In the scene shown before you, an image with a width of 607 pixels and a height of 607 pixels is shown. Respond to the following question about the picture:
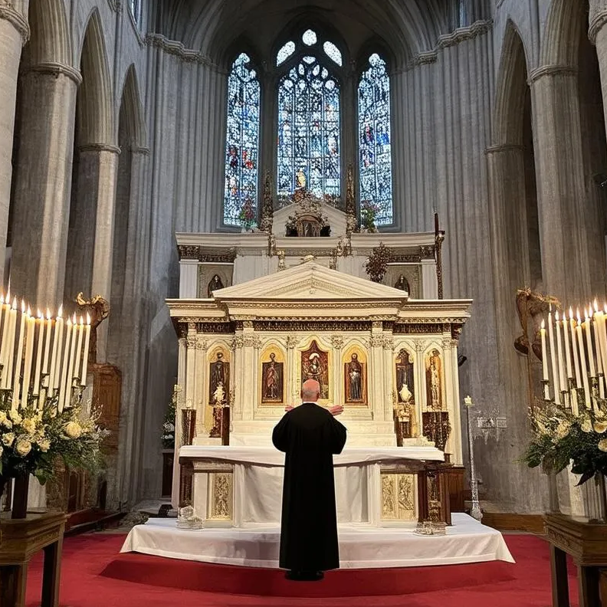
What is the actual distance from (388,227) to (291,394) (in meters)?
11.6

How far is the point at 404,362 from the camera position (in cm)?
1396

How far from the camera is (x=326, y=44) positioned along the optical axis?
26915 millimetres

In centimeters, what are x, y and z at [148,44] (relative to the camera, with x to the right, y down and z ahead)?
(-423, -708, 2112)

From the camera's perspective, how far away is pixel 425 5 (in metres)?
22.6

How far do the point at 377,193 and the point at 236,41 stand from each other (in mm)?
7072

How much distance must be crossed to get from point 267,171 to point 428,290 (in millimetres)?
8375

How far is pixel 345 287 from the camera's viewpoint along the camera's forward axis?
1395 centimetres

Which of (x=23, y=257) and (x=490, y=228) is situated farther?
(x=490, y=228)

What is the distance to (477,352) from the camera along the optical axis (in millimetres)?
17889

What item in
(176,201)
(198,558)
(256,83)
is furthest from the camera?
(256,83)

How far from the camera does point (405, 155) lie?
23.6m

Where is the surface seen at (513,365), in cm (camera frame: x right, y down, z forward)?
(463, 136, 1703)

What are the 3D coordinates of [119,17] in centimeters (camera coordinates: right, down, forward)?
(-417, -650, 1757)

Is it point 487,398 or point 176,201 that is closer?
point 487,398

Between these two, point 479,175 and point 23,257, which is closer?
point 23,257

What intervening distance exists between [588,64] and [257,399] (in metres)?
10.2

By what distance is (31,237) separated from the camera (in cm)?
1289

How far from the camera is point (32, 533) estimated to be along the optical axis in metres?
5.13

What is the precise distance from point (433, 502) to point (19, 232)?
8.34 metres

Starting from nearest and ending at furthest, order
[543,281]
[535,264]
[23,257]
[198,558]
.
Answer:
[198,558] < [23,257] < [543,281] < [535,264]

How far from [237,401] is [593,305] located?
8.20m

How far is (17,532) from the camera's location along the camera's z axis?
514 centimetres
